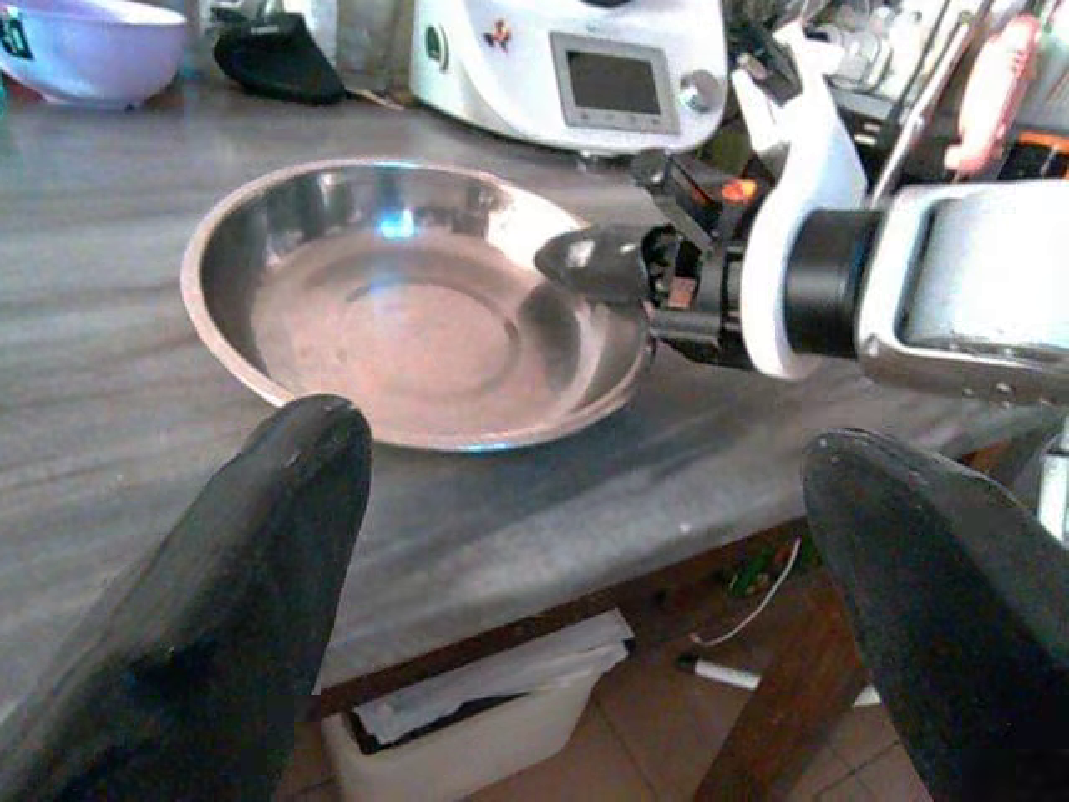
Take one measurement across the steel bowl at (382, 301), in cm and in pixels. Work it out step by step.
Real size ≈ 16.5 cm
Endpoints: (183, 278), (647, 332)
Apparent size = √((647 − 183)² + (332 − 278)²) = 467 px
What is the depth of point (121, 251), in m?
0.299
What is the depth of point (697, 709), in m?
0.960
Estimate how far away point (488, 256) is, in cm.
32.5
